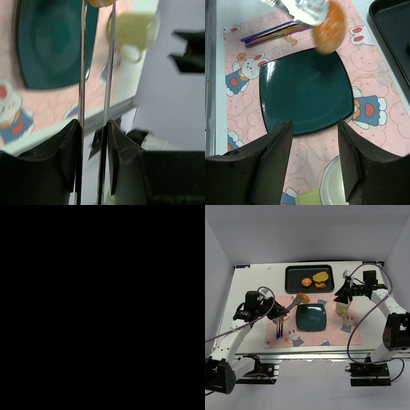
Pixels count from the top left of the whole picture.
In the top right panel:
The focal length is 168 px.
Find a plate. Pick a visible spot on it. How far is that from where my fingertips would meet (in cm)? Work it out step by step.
Where the fingertips would meet: at (315, 123), depth: about 14.9 cm
Plate: at (305, 89), depth: about 34.5 cm
Forward = object depth - fingertip depth = 34.5 - 14.9 = 19.6 cm
Right of the fingertips: about -2.9 cm
Down from the fingertips: about -4.8 cm
Straight-line distance = sqrt(forward^2 + right^2 + down^2) = sqrt(19.6^2 + (-2.9)^2 + (-4.8)^2) = 20.4 cm
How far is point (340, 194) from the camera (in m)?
0.178
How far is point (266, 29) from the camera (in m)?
0.443
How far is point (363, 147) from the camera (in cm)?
8.5
